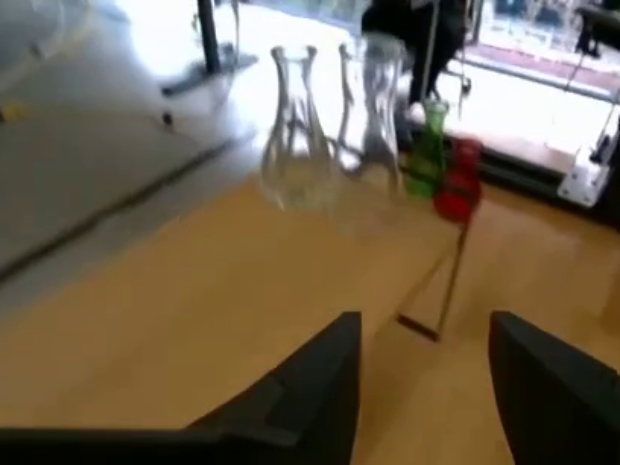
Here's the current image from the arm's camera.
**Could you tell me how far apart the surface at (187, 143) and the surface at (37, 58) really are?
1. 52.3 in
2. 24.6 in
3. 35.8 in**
1

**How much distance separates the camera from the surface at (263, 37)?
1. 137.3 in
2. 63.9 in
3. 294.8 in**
1

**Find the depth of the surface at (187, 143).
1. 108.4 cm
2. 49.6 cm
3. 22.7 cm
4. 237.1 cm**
4

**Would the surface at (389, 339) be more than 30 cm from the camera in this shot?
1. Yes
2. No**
1

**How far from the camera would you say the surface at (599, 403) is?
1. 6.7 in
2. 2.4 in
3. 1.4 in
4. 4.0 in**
2

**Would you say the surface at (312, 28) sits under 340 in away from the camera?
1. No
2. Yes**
2

